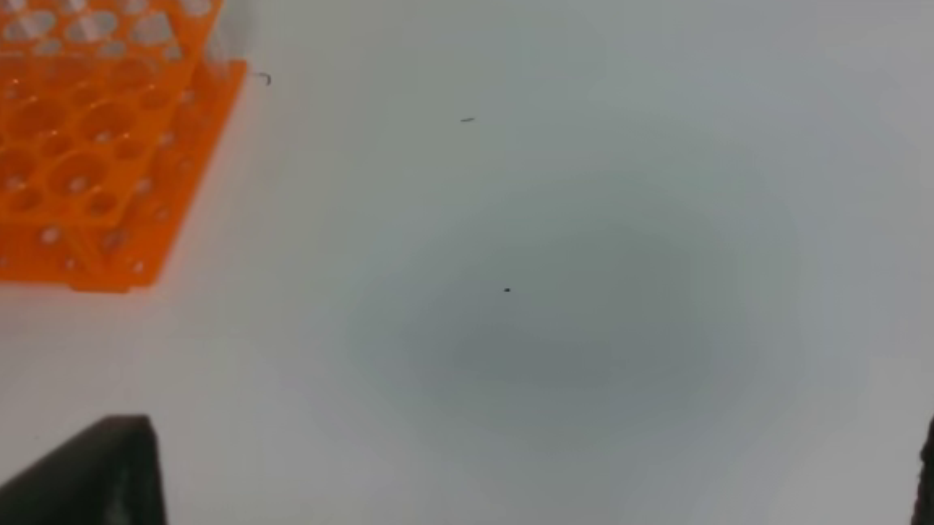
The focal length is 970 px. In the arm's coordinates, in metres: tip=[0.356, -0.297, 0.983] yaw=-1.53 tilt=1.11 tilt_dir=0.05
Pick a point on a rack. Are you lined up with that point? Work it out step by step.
Rack: at (83, 162)
Where the gripper would land if lowered vertically: below the image
Gap right in the image ≈ -0.210 m
Gap up in the image ≈ 0.287 m
Image right, in the arm's axes = (cos(yaw), sin(yaw)) = (cos(-1.53), sin(-1.53)) = (0.041, -0.999)
Image up, in the arm's axes = (-sin(yaw), cos(yaw)) = (0.999, 0.041)
Move = gap right × image right + gap up × image up = -0.210 × (0.041, -0.999) + 0.287 × (0.999, 0.041) = (0.278, 0.222) m
New position = tip + move = (0.356, -0.297) + (0.278, 0.222) = (0.634, -0.075) m
Length of the move = √(0.278² + 0.222²) = 0.356 m
Lined up (within 0.02 m)? 0.356 ≥ 0.02, so no
